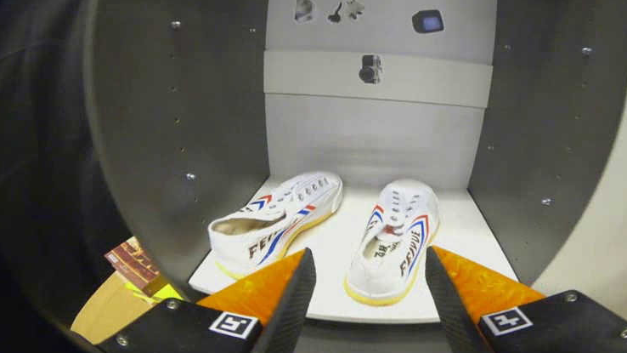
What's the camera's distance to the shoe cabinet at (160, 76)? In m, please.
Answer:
0.189 m or so.
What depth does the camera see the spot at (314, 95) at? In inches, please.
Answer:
I'd say 15.5 in.
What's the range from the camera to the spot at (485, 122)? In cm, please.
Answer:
Maybe 33.9 cm.
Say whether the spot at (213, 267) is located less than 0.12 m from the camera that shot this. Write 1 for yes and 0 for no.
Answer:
0
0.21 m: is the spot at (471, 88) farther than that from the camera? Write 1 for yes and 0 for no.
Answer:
1
